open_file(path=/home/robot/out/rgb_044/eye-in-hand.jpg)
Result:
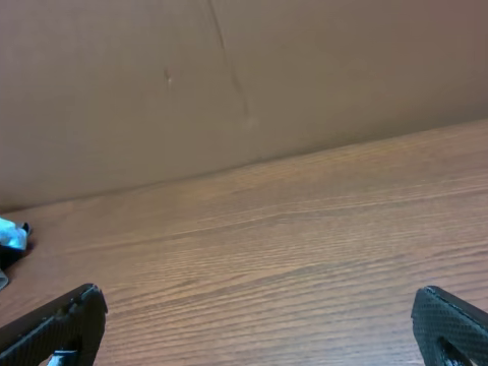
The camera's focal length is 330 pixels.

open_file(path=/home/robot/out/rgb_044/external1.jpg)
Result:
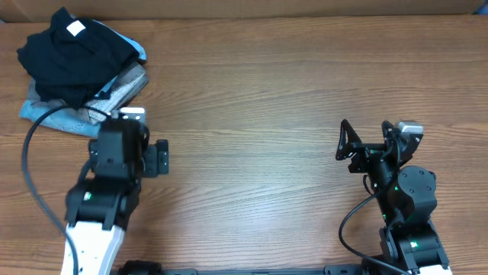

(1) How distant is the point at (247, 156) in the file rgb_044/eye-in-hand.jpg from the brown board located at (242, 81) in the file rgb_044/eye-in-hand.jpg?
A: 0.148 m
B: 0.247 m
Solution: A
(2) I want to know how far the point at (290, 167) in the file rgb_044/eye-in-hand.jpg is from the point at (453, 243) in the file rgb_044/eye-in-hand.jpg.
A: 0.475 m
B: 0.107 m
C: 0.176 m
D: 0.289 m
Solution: D
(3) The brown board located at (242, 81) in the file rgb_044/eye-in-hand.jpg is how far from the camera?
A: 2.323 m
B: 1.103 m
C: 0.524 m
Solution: C
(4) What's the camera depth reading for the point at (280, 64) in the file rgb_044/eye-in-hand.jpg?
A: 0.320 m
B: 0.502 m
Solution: B
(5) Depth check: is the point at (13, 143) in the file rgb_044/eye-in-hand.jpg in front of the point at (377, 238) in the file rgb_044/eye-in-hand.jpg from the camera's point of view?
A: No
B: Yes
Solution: A
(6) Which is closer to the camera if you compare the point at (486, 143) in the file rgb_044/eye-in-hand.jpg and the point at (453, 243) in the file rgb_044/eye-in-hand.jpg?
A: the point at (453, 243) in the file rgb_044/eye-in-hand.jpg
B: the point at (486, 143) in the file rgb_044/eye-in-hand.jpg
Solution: A
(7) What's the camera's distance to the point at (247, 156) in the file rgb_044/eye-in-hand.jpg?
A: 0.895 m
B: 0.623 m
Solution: B
